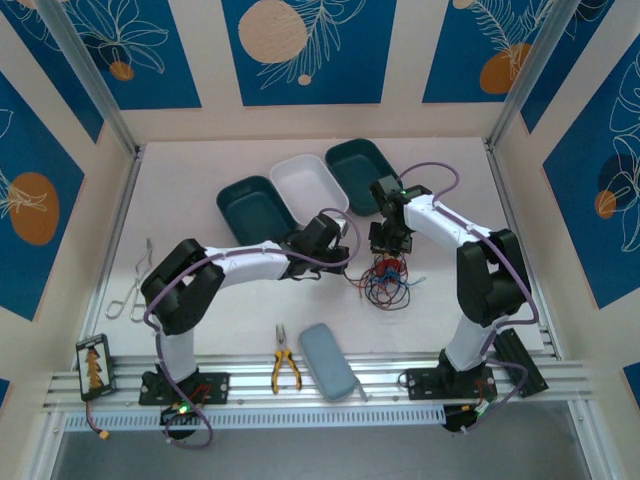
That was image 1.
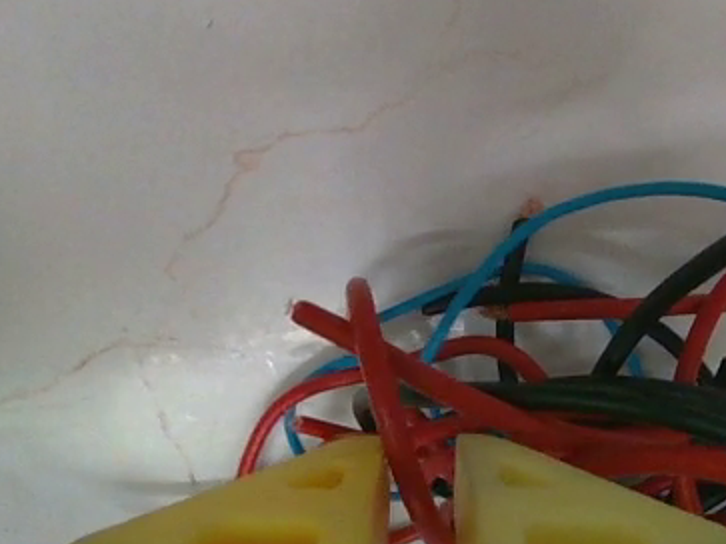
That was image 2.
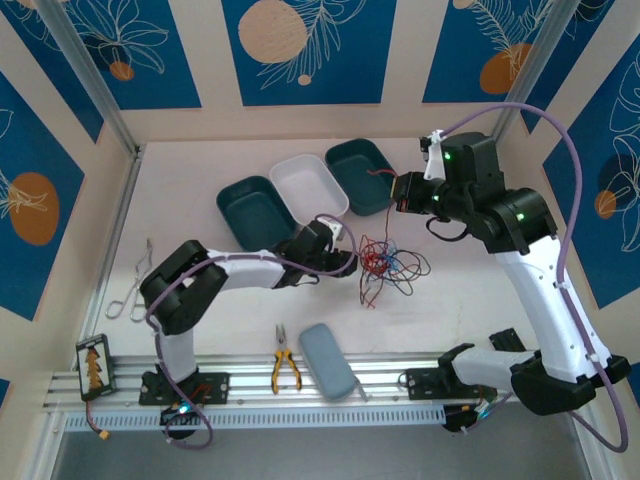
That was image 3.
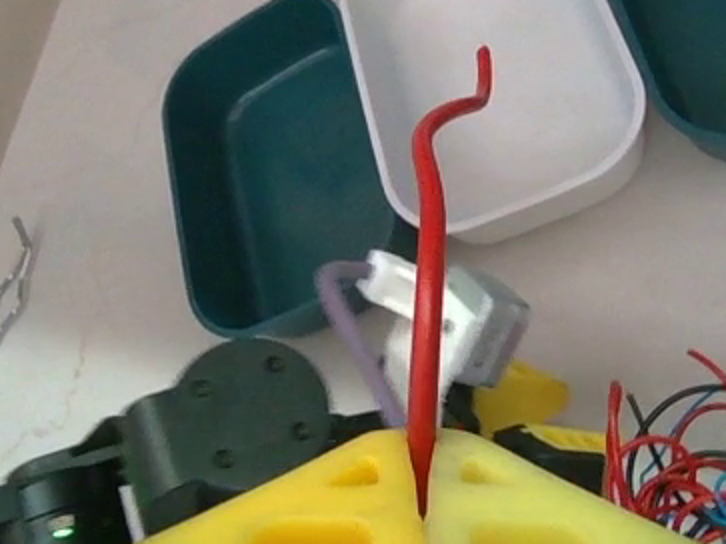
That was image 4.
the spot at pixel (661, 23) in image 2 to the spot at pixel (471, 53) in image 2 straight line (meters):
0.030
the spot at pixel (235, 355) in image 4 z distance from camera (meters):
0.289
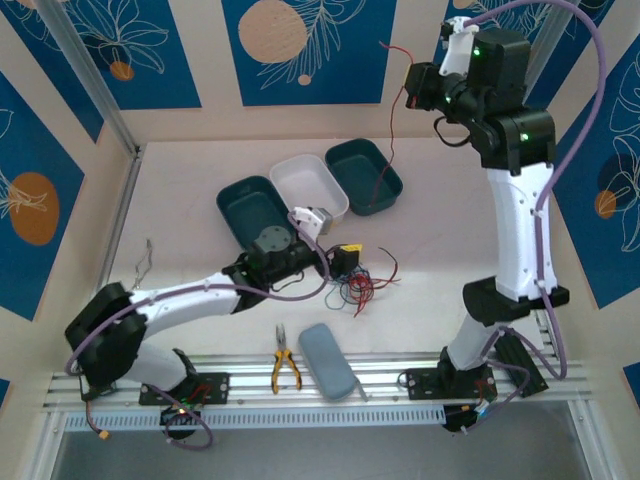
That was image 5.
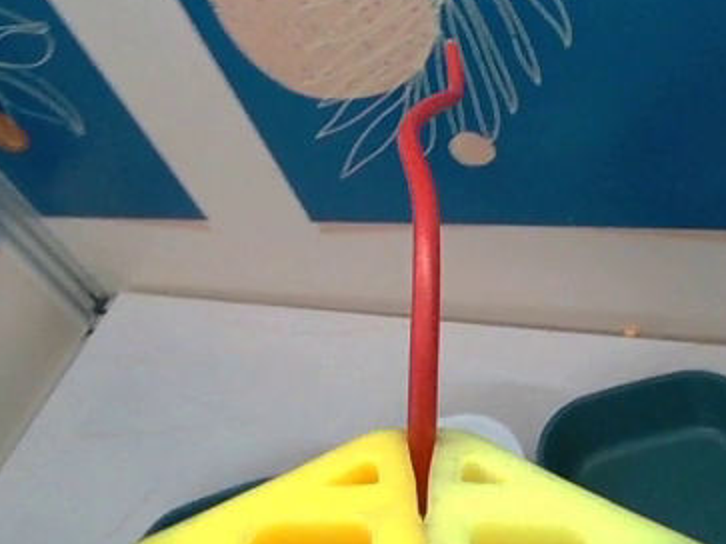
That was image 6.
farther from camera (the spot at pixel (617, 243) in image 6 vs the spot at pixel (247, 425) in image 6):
spot at pixel (247, 425) in image 6
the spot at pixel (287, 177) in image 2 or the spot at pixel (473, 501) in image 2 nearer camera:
spot at pixel (473, 501) in image 2
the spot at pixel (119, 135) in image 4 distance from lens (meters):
0.723
